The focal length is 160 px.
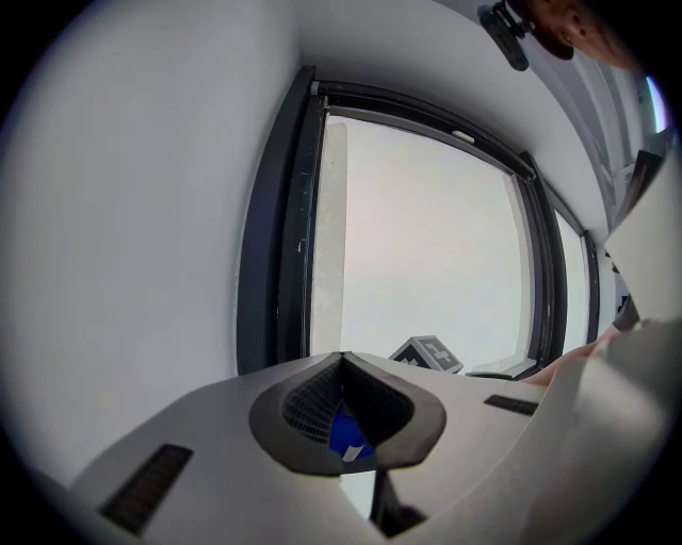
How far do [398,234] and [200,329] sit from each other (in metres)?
0.37

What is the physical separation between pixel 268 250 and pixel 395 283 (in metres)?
0.26

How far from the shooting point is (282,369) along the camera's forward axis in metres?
0.08

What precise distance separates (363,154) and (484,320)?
557 millimetres

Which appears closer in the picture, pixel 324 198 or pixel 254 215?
pixel 254 215

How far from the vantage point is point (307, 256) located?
0.22 metres

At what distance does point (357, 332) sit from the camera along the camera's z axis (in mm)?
312

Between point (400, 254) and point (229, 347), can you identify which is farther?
point (400, 254)

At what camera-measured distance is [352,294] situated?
317 mm

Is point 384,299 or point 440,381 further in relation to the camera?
point 384,299

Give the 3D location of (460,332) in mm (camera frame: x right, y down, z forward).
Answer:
(306, 153, 344)

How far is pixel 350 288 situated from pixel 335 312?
0.06 m

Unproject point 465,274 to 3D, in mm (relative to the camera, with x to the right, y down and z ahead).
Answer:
(321, 2, 359)

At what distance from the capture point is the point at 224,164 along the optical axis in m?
0.12

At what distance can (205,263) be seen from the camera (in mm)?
116

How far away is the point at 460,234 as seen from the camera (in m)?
0.37

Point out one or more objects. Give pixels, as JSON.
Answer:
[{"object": "cloth", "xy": [347, 433]}]

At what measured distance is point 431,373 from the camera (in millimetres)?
70
